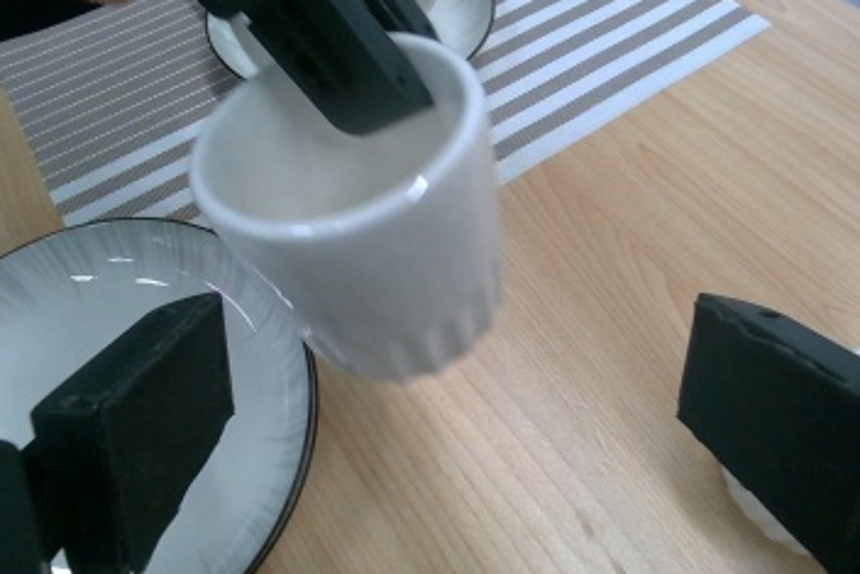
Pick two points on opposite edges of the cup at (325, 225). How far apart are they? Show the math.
True span ≈ 5.5 cm
Edge pixels: (233, 249), (496, 181)
Apparent span = √((496 − 233)² + (249 − 181)²) = 272 px
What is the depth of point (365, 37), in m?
0.111
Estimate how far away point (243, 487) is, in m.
0.207
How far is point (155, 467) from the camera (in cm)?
7.1
